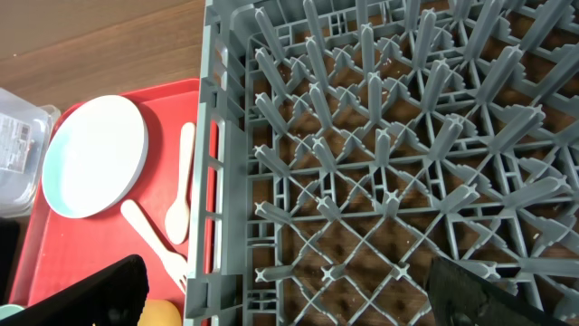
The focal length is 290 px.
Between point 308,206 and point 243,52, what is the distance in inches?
8.97

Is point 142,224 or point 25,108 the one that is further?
point 25,108

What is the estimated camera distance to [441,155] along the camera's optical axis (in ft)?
0.923

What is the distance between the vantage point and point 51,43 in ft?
1.880

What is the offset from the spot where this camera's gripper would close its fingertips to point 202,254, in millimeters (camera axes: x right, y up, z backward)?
(-71, -42, -152)

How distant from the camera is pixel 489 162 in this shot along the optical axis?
0.916 ft

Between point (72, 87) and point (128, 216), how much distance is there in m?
0.297

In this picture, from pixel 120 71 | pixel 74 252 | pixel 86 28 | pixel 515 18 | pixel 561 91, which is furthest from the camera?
pixel 86 28

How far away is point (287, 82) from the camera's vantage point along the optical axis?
0.372 meters

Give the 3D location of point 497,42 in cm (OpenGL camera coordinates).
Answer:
(22.8, 13.0, -31.5)

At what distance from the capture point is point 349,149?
319 millimetres

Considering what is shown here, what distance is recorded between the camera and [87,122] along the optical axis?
0.456 metres

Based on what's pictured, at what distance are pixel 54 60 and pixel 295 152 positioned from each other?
1.767 feet

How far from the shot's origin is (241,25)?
379 mm

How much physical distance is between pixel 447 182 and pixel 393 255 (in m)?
0.090

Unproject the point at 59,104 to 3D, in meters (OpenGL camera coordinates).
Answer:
(-0.398, 0.101, -0.509)

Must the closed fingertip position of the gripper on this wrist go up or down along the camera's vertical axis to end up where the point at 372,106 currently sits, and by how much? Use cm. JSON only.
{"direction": "up", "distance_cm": 9.0}

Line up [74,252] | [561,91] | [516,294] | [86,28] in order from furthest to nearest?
[86,28] > [74,252] > [561,91] > [516,294]

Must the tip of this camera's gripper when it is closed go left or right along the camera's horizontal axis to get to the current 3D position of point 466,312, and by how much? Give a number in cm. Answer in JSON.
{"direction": "right", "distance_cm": 4.7}

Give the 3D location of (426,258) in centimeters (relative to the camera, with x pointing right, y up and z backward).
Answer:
(13.0, -8.9, -27.1)

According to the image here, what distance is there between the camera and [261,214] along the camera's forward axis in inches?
10.49

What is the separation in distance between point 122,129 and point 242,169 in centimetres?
22.5

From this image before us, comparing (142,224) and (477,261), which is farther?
(142,224)

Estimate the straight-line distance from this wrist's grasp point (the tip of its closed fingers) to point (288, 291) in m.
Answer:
0.227

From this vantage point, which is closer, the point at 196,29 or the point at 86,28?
the point at 196,29

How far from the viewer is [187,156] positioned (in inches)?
15.17

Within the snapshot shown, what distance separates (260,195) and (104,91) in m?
0.345
